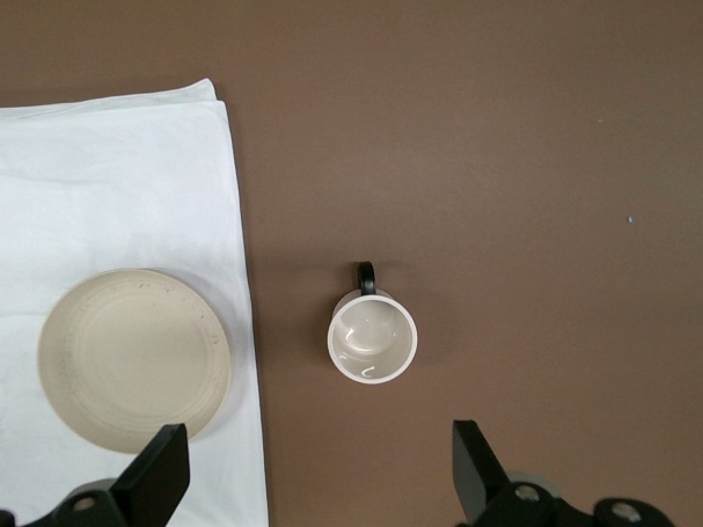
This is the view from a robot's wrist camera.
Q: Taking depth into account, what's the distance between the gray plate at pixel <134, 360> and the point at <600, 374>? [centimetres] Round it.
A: My estimate is 59 centimetres.
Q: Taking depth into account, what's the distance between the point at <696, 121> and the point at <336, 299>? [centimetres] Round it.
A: My estimate is 49 centimetres.
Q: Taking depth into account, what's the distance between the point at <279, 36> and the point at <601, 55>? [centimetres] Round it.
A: My estimate is 38 centimetres.
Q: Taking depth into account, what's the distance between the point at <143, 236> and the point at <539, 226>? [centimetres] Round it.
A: My estimate is 48 centimetres.
